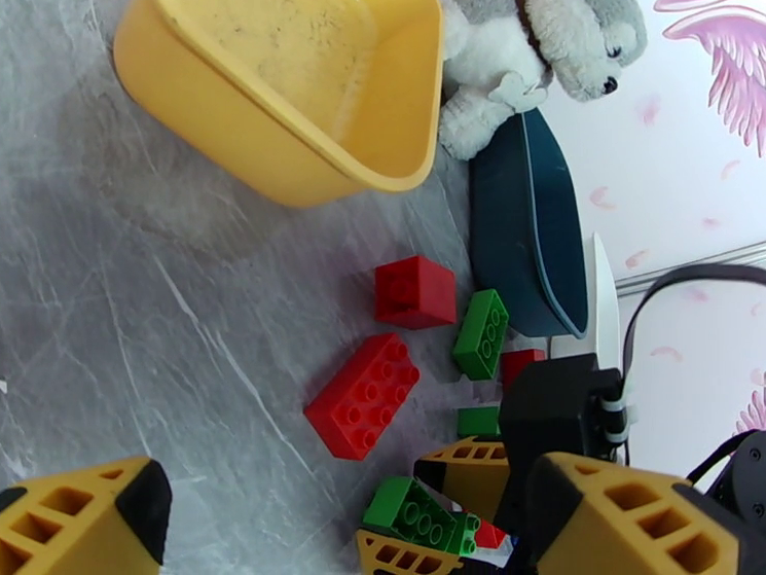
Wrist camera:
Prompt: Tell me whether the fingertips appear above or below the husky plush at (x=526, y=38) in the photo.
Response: below

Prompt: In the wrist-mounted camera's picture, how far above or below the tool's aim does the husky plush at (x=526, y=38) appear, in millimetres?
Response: up by 116 millimetres

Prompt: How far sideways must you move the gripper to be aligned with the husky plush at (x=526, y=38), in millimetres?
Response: right by 131 millimetres

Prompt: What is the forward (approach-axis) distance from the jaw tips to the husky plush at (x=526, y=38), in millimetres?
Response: 258 millimetres

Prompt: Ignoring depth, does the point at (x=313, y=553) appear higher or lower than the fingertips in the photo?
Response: lower

